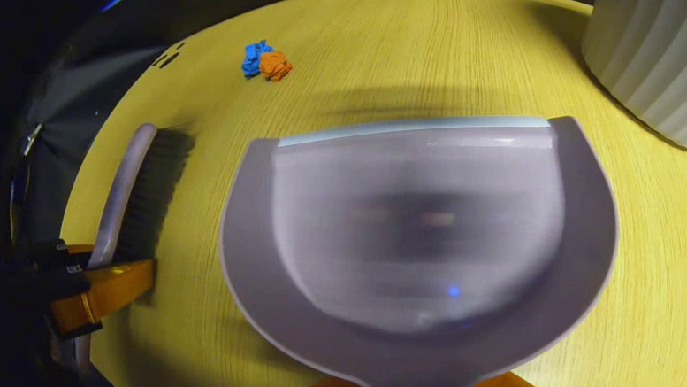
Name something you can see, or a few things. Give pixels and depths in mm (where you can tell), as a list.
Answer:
- garbage bin (683, 73)
- dustpan (418, 232): 141 mm

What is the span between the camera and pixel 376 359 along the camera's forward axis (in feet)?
0.338

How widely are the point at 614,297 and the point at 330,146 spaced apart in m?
0.202

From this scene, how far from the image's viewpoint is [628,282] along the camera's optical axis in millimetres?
91

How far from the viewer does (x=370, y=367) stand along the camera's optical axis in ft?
0.316

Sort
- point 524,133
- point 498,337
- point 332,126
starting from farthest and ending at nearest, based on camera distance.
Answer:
point 332,126, point 524,133, point 498,337

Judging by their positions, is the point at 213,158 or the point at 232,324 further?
the point at 213,158

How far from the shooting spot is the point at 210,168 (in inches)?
8.59

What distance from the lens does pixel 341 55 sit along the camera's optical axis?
0.239 meters

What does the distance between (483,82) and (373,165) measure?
0.117 meters

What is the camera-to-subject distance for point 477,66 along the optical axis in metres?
0.192

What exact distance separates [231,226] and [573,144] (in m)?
0.191

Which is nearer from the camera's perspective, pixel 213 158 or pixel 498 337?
pixel 498 337

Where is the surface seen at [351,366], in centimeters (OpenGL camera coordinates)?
(-0.1, -7.9, -9.6)

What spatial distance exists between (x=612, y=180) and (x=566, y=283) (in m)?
0.101

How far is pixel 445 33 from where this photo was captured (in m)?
0.225

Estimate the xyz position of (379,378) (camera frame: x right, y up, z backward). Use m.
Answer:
(0.009, -0.082, -0.089)

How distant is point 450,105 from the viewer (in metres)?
0.179
